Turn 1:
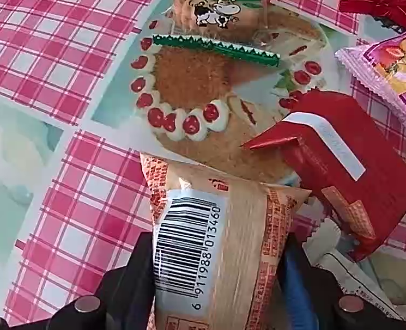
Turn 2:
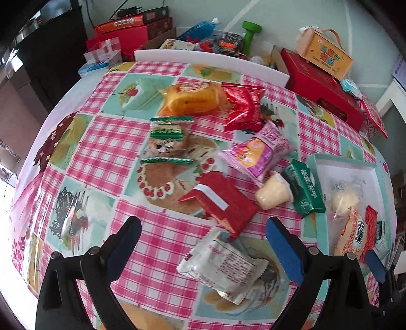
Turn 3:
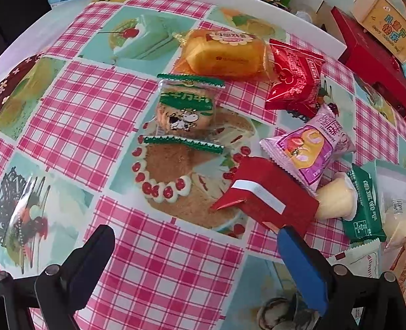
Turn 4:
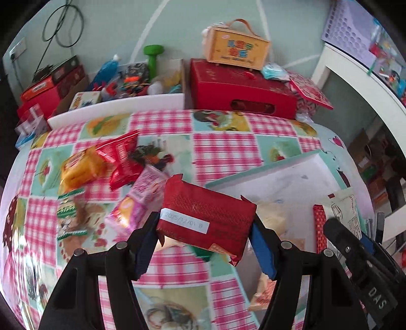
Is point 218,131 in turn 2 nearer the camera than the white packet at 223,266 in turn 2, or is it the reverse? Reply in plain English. Going with the white packet at 223,266 in turn 2.
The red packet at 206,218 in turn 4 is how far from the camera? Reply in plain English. Estimated at 10.0 centimetres.
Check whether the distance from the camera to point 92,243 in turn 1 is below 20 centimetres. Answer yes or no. Yes.
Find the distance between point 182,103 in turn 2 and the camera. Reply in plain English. About 20.8 centimetres from the camera.
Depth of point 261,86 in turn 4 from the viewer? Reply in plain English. That's 39.2 centimetres.
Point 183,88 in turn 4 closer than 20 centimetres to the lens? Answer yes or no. No.
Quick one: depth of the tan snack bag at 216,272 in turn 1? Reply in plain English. That's 10.2 centimetres.
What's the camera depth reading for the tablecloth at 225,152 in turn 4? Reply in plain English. Its depth is about 28.1 centimetres.
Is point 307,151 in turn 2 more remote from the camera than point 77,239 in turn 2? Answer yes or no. Yes.
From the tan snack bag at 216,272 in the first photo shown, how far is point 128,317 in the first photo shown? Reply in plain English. Around 3.5 centimetres, point to point.
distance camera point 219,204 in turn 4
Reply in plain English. It's roughly 10.4 centimetres from the lens.
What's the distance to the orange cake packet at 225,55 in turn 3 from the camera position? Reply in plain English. Depth: 17.2 centimetres.
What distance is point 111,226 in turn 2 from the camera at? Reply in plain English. Point 111,226 in turn 2 sits about 16.5 centimetres away.
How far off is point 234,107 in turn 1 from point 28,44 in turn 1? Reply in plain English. ~12.3 centimetres
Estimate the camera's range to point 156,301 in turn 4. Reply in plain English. Close to 14.7 centimetres.
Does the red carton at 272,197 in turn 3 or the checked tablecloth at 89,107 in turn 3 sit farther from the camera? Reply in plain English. Probably the checked tablecloth.
